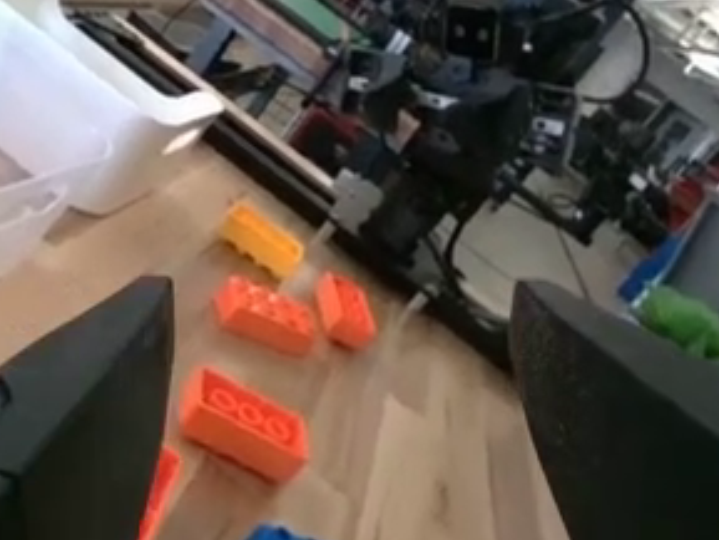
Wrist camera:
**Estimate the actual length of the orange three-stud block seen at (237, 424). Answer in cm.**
6.8

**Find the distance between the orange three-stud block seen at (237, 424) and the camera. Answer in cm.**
38.3

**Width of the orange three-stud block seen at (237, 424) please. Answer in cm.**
3.4

